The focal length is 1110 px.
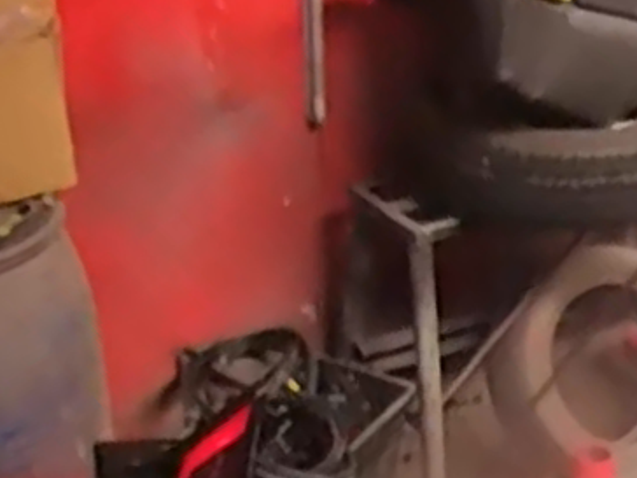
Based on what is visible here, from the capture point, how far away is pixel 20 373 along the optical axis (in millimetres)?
1665

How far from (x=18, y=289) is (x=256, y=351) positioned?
75.2 centimetres

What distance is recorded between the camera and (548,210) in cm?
205.3

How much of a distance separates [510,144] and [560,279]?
0.633 meters

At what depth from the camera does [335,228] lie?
2.301 meters

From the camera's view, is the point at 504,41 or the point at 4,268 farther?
the point at 504,41

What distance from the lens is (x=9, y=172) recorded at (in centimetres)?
171.6

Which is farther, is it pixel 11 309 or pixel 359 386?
pixel 359 386

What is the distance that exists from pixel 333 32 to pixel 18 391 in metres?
0.946

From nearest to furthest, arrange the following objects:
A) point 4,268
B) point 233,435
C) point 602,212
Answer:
point 4,268, point 233,435, point 602,212

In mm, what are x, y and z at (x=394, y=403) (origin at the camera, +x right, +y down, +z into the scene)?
(144, 313, 2115)

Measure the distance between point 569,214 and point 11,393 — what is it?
1.069m

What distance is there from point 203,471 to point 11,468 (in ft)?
1.033

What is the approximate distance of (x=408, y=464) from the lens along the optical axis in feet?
9.350

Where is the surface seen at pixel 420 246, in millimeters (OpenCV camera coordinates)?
(188, 13, 2041)

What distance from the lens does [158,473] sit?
1861 mm

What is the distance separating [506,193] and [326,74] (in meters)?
0.501

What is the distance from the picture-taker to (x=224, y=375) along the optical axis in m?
2.287

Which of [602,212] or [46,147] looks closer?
[46,147]

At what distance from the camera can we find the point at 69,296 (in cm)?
167.7

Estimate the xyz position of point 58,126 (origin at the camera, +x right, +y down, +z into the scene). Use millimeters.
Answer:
(-406, -175, 1718)

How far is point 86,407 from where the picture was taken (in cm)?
175.8

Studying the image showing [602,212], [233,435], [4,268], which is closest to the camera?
[4,268]
